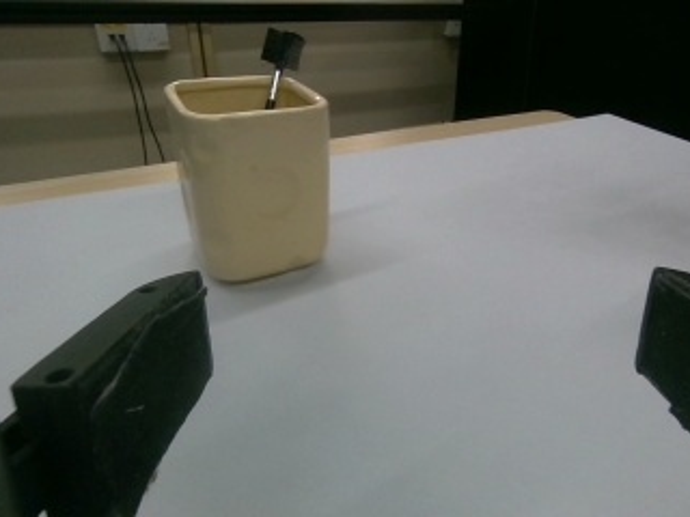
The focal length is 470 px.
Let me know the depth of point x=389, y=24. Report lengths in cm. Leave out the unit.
161.5
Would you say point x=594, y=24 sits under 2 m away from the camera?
Yes.
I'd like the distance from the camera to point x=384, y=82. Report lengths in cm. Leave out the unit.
172.3
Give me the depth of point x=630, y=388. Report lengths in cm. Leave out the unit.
23.3
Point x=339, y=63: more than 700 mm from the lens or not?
Yes.
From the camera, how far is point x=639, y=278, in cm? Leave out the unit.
31.4
